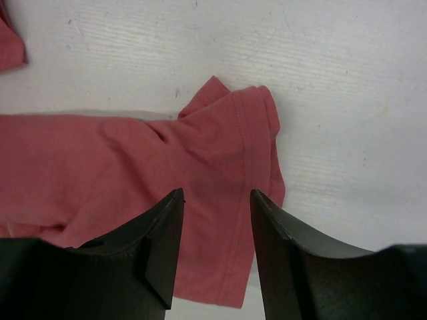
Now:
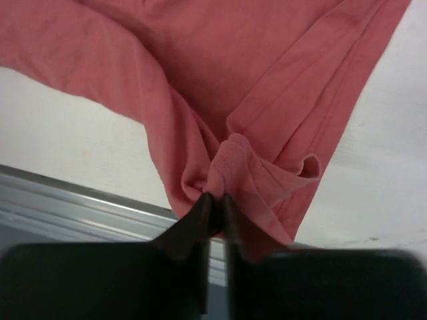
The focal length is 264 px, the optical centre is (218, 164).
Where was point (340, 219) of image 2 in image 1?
out of view
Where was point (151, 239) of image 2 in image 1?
on the gripper
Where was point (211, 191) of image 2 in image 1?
moved
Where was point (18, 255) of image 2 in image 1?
on the gripper
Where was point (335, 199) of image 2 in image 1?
out of view
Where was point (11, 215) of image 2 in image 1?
out of view
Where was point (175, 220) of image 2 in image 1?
on the gripper
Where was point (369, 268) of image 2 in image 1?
on the gripper
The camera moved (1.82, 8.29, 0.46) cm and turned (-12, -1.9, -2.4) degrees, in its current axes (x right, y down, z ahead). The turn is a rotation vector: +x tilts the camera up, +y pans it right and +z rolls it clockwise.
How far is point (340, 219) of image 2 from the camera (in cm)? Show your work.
Same point in image 1: out of view, so can't triangulate
Estimated depth ≈ 27.8 cm
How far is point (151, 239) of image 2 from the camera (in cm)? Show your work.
Same point in image 1: it moves with the camera, so can't triangulate
Estimated depth ≈ 7.9 cm
